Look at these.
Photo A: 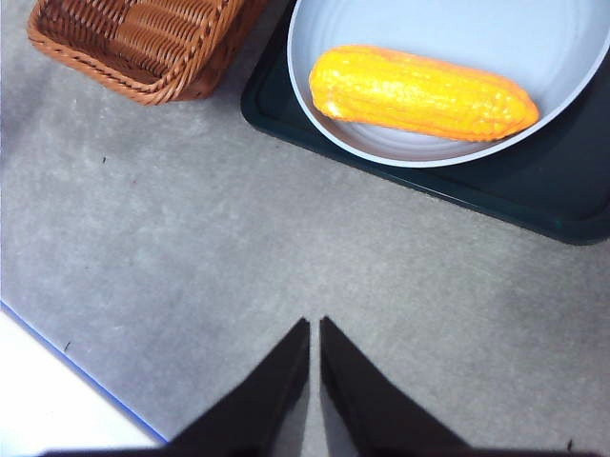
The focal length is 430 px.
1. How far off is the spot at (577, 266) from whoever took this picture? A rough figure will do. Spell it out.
twenty-three centimetres
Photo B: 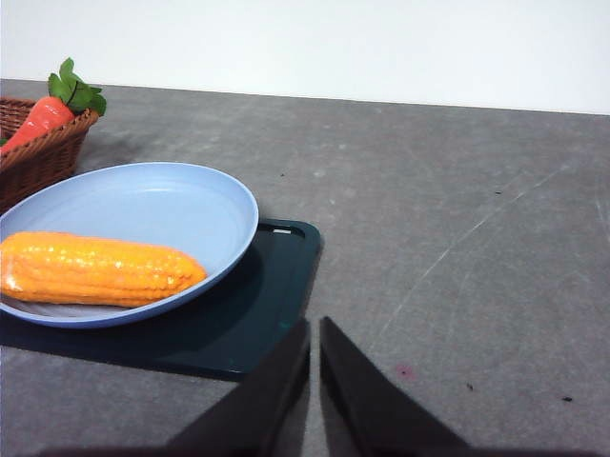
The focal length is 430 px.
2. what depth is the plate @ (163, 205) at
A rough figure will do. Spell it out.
thirty-eight centimetres
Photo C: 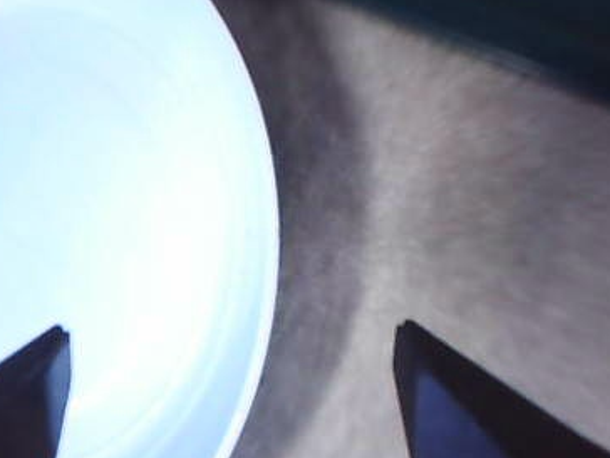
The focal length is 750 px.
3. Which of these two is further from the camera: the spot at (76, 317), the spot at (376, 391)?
the spot at (76, 317)
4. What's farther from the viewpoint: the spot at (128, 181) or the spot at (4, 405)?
the spot at (128, 181)
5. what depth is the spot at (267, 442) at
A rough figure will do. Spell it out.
twenty centimetres
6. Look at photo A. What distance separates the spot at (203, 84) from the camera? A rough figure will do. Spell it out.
thirty-three centimetres
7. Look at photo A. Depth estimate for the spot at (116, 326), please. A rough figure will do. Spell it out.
thirty-three centimetres
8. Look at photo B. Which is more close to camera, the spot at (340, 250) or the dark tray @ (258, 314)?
the dark tray @ (258, 314)
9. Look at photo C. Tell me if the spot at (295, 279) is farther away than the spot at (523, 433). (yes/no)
yes
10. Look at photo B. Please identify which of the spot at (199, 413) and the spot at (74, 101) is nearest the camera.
the spot at (199, 413)
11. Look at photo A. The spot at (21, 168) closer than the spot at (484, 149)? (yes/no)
no
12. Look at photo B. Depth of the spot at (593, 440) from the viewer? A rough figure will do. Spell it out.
twenty-two centimetres
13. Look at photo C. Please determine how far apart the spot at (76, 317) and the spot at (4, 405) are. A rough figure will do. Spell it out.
thirteen centimetres
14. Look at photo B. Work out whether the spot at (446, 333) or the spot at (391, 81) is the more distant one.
the spot at (391, 81)
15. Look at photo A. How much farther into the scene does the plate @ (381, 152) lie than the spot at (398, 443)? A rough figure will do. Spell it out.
twenty-one centimetres
